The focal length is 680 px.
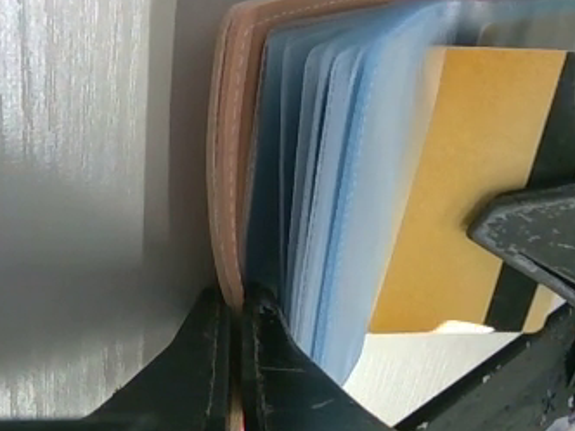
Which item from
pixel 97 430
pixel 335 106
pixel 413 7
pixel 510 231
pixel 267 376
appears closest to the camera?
pixel 97 430

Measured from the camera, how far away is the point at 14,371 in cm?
11.6

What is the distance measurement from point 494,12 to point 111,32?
105 millimetres

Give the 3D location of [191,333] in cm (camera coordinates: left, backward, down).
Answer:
(1.6, -11.2, 2.0)

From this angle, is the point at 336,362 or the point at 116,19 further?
the point at 336,362

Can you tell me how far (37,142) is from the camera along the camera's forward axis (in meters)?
0.10

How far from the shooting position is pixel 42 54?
96mm

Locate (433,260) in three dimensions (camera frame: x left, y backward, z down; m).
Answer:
(-0.038, -0.181, 0.012)

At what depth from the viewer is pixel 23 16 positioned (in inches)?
3.60

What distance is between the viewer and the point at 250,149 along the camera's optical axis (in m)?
0.12

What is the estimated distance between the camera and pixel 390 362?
0.25m

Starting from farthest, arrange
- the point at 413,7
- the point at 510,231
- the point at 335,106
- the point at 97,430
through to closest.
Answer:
the point at 510,231, the point at 413,7, the point at 335,106, the point at 97,430

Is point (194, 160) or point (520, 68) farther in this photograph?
point (520, 68)

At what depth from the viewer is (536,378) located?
404 millimetres

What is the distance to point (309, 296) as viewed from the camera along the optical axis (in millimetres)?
128

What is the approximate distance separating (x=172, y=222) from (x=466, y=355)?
8.35 inches

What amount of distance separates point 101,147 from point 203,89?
2.3cm

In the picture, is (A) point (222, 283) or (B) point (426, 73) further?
(B) point (426, 73)

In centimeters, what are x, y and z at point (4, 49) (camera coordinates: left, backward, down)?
(3.9, -9.1, -2.3)

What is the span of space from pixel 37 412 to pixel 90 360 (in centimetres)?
1.4

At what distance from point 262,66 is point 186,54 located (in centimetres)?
1.3

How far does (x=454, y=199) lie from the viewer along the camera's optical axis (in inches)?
6.94

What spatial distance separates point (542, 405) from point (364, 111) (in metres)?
0.38
